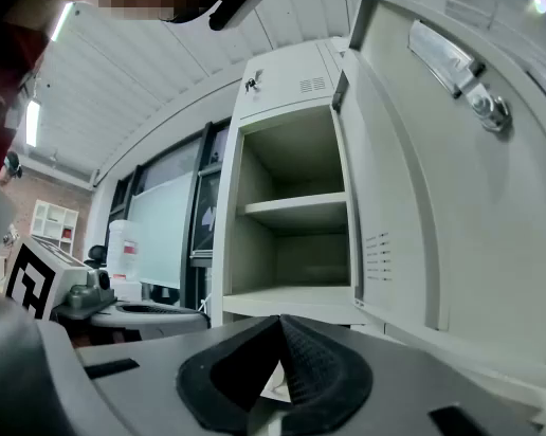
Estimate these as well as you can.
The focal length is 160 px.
Between the point at column 395, row 303 and the point at column 377, row 217, the one lying at greater depth is the point at column 377, row 217.
The camera sees the point at column 158, row 285 at a depth of 148.6 centimetres.
Of the point at column 341, row 149 and the point at column 252, row 191, the more remote from the camera is the point at column 252, row 191.
